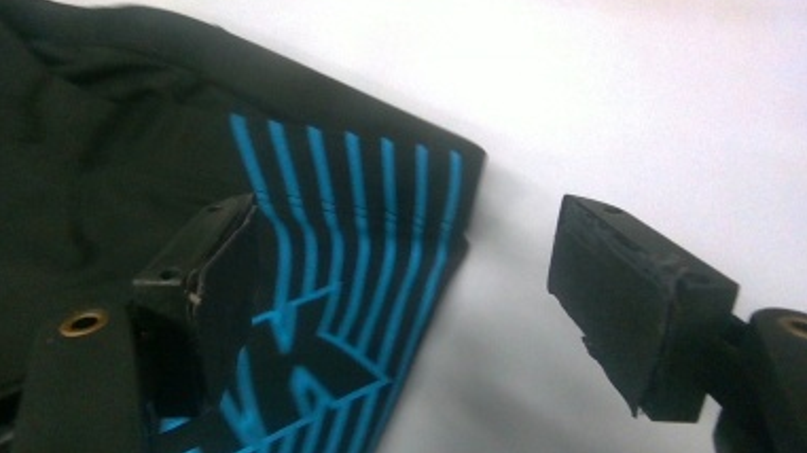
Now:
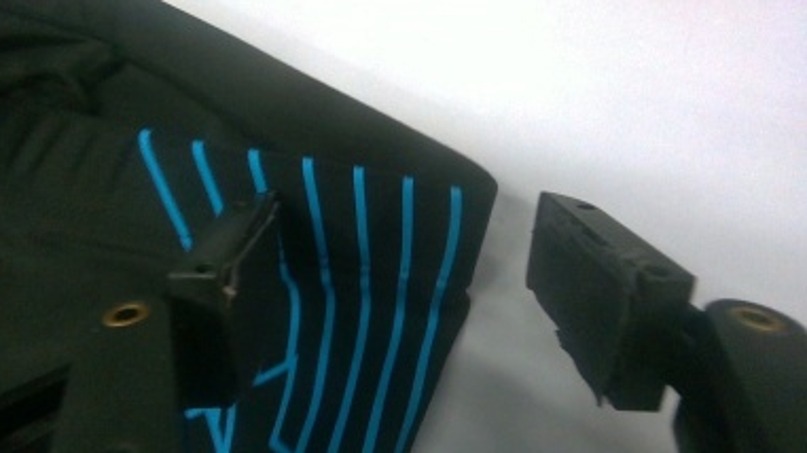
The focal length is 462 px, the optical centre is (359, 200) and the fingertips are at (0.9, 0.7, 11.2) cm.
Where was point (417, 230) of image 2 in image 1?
[429, 187]
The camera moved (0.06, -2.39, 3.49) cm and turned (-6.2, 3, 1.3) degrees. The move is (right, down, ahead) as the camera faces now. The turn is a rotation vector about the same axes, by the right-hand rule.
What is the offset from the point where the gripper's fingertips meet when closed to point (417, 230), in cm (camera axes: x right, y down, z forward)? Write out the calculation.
Match in image 1: (429, 187)
Lens distortion: small
Corrected for the turn = (429, 187) rotated by (6.2, -3, -1.3) degrees = (404, 136)
Shift in y = 136 - 230 = -94 px
Pixels from centre = 136 - 200 = -64 px
Depth = (focal length * move down - pixels from centre * move ahead) / shift = (462 * (-2.39) - (-64) * 3.49) / (-94) = (-1104.18 - (-223.36)) / (-94) = -880.82 / (-94) = 9.4 cm
Right of the camera = (x - centre x) * depth / focal length = (417 - 359) * 9.4 / 462 = 1.2 cm
Down from the camera = (y - centre y) * depth / focal length = (230 - 200) * 9.4 / 462 = 0.6 cm
Offset = (right, down, depth) - fingertips = (1.2, 0.6, 9.4) - (0.9, 0.7, 11.2) = (0.3, -0.1, -1.8) cm
Between the fingers? yes
